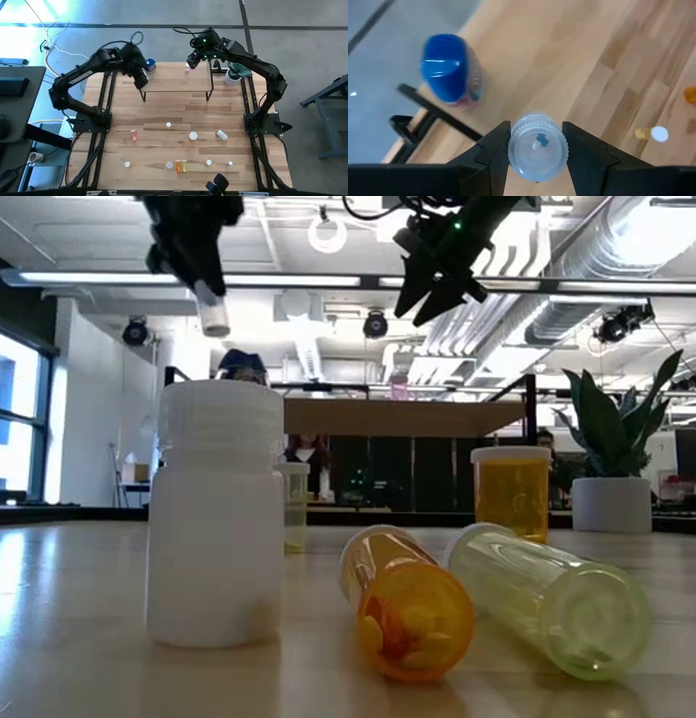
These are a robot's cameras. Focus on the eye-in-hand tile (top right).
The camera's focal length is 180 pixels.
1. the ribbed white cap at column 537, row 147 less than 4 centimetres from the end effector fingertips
yes
